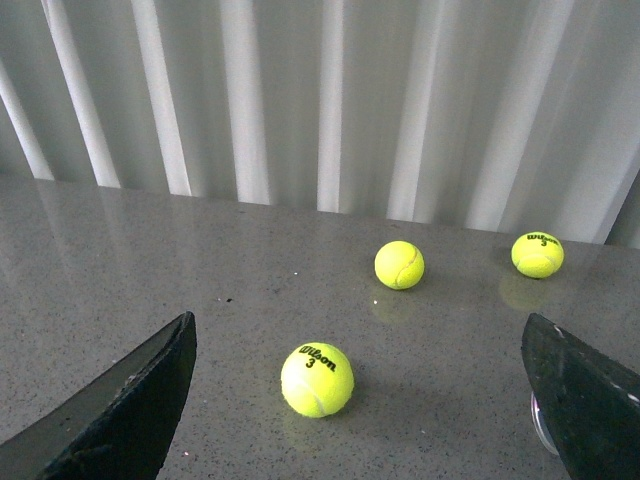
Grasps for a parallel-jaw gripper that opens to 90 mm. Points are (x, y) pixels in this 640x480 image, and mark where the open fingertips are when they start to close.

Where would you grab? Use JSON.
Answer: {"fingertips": [[368, 264], [430, 274]]}

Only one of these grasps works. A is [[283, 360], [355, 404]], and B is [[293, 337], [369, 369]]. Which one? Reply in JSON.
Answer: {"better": "A", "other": "slips"}

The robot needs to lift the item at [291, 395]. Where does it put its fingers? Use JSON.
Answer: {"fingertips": [[275, 382], [358, 378]]}

